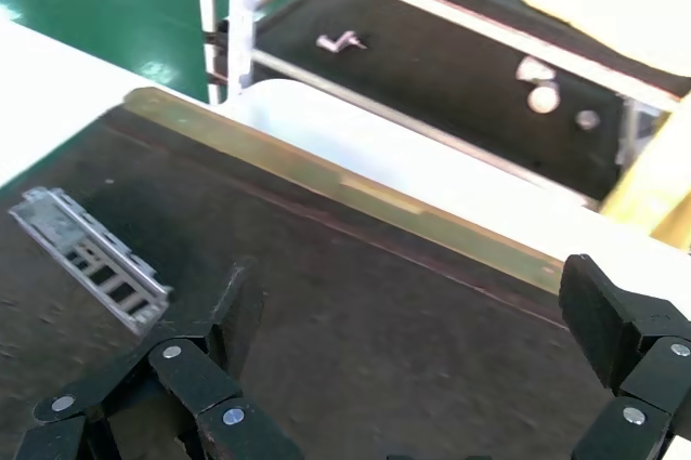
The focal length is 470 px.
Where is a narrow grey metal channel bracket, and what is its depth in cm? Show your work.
Position in the image: (113, 273)
Edge pixels: (72, 275), (112, 234)
Apparent span = √((112 − 72)² + (275 − 234)²) = 57 px
Physical span ≈ 4.0 cm
Distance from the camera = focal length × physical span ÷ apparent span = 470 × 4.0 ÷ 57 = 33.0 cm
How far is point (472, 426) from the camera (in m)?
0.329
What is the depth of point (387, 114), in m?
1.104
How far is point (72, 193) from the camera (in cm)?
37.8
